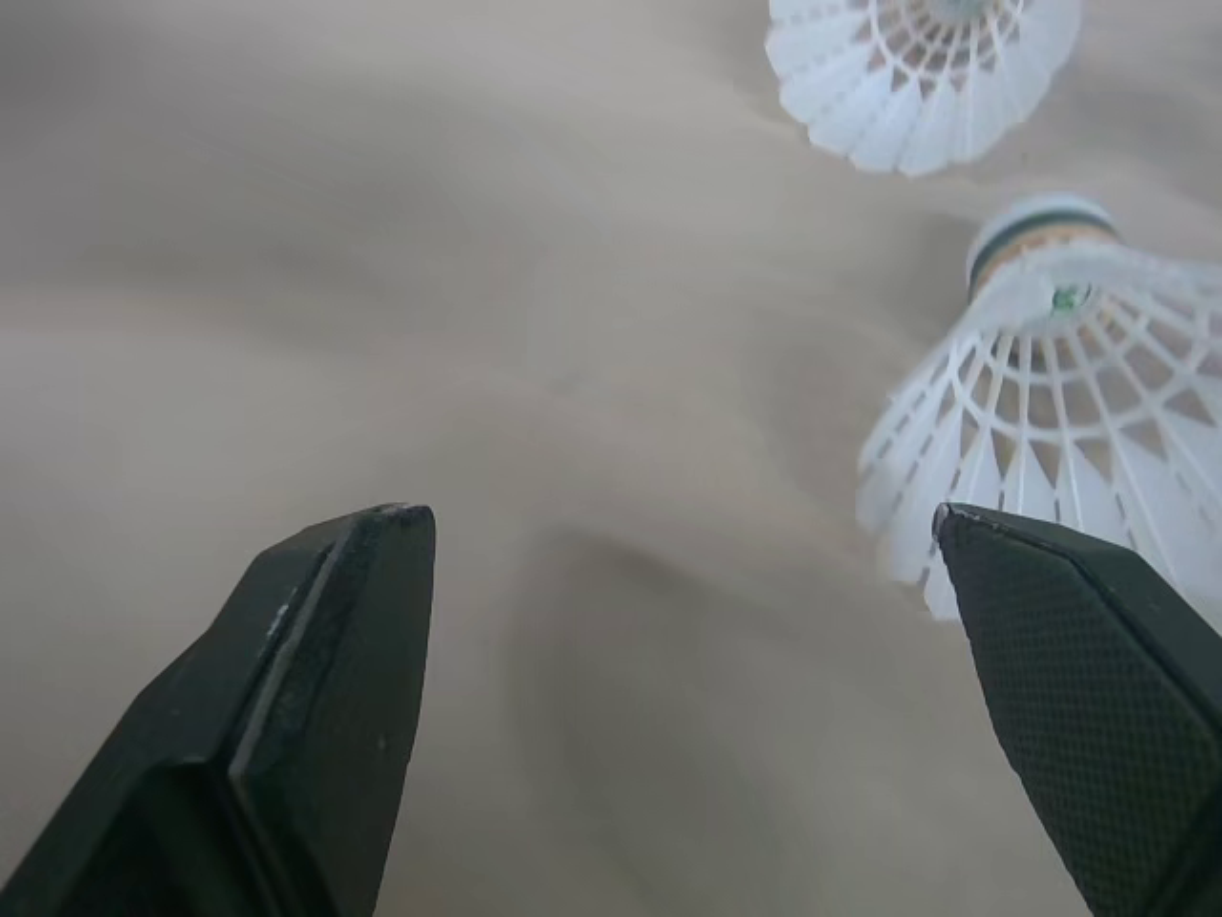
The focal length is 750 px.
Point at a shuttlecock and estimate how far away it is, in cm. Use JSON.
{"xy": [909, 86], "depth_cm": 18.3}
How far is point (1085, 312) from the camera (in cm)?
14.2
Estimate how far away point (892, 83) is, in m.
0.18
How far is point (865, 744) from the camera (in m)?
0.09
